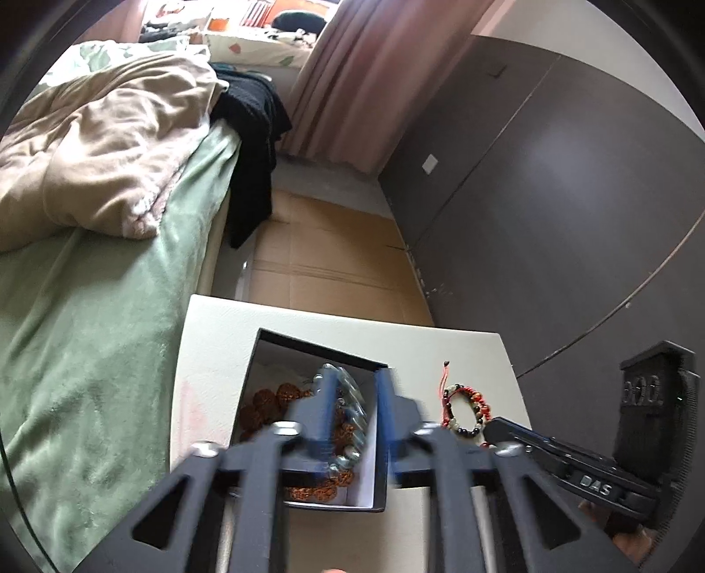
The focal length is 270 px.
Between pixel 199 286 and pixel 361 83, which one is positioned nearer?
pixel 199 286

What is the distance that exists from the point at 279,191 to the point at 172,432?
1171 millimetres

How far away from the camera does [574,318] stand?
1.740 feet

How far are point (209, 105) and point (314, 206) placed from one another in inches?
31.01

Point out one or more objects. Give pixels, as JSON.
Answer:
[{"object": "grey-green bead bracelet", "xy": [353, 410]}, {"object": "black box", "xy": [379, 441]}]

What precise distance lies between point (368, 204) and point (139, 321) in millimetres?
1328

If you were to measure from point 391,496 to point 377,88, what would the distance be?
60.78 inches

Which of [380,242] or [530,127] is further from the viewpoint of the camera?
[380,242]

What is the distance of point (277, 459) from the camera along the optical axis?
2.51 inches

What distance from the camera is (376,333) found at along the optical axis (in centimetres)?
30.1

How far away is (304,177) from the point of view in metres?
1.277

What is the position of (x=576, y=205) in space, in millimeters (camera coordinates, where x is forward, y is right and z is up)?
(525, 616, 280)

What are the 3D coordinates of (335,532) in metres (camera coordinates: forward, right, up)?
(0.161, -0.015, -0.180)

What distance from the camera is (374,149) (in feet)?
4.445

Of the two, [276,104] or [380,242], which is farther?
[380,242]

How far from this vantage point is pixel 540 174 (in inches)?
24.77

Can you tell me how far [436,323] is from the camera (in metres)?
1.024

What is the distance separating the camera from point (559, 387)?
54.0 centimetres
